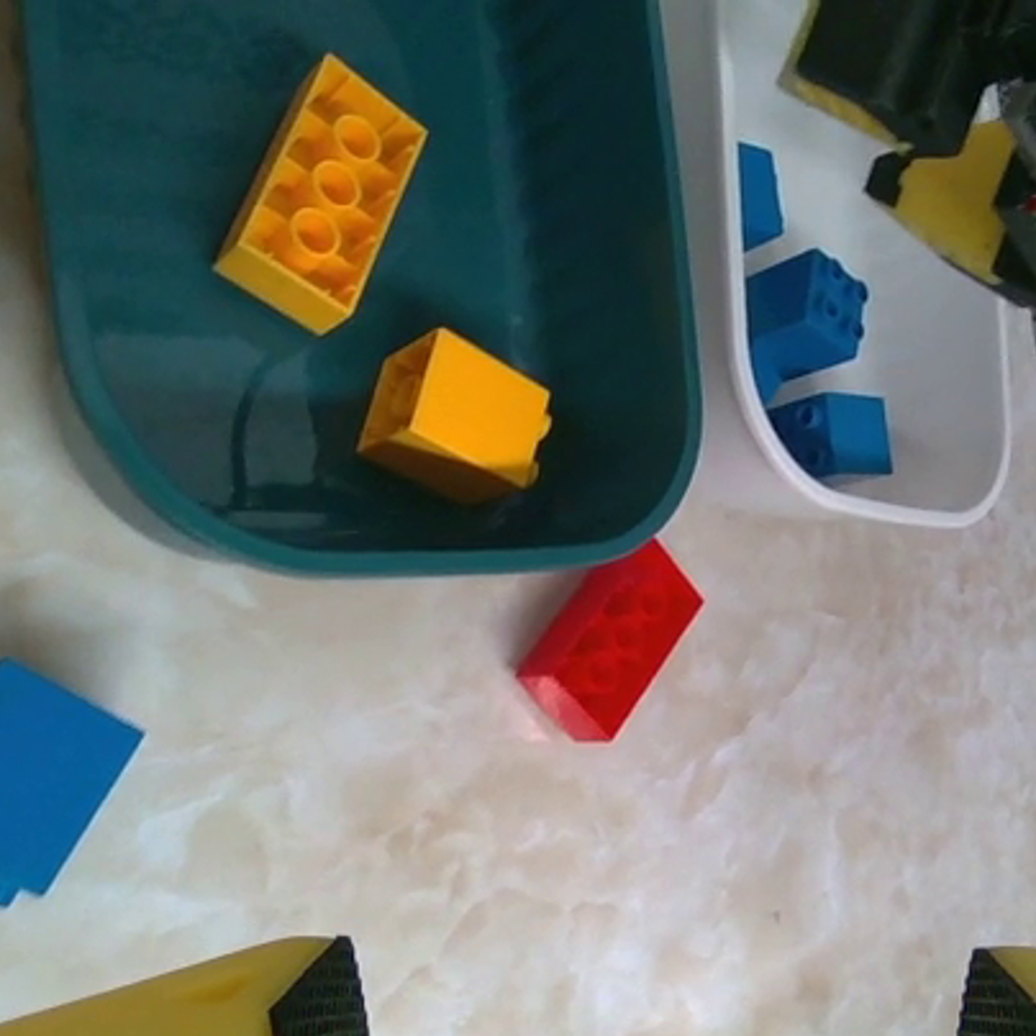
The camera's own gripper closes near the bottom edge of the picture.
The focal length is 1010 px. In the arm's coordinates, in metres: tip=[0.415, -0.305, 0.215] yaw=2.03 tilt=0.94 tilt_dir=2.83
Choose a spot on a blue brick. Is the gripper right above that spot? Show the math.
Blue brick: pixel (1, 801)
Where the gripper would land: (81, 865)
Offset right in the image ≈ -0.024 m
Offset up in the image ≈ 0.015 m
Image right, in the arm's axes = (cos(yaw), sin(yaw)) = (cos(2.03), sin(2.03)) = (-0.443, 0.896)
Image up, in the arm's axes = (-sin(yaw), cos(yaw)) = (-0.896, -0.443)
Move = offset right · image right + offset up · image up = -0.024 · (-0.443, 0.896) + 0.015 · (-0.896, -0.443) = (-0.003, -0.028) m
Goal = tip + move = (0.415, -0.305) + (-0.003, -0.028) = (0.412, -0.333) m
Length of the move = √((-0.003)² + (-0.028)²) = 0.028 m
Lined up (within 0.02 m)? 0.028 ≥ 0.02, so no
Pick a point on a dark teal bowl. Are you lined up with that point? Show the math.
Dark teal bowl: pixel (537, 232)
Where the gripper would land: (81, 865)
Offset right in the image ≈ 0.109 m
Offset up in the image ≈ 0.196 m
Image right, in the arm's axes = (cos(yaw), sin(yaw)) = (cos(2.03), sin(2.03)) = (-0.443, 0.896)
Image up, in the arm's axes = (-sin(yaw), cos(yaw)) = (-0.896, -0.443)
Move = offset right · image right + offset up · image up = 0.109 · (-0.443, 0.896) + 0.196 · (-0.896, -0.443) = (-0.224, 0.011) m
Goal = tip + move = (0.415, -0.305) + (-0.224, 0.011) = (0.191, -0.294) m
Length of the move = √((-0.224)² + 0.011²) = 0.224 m
Lined up (within 0.02 m)? 0.224 ≥ 0.02, so no
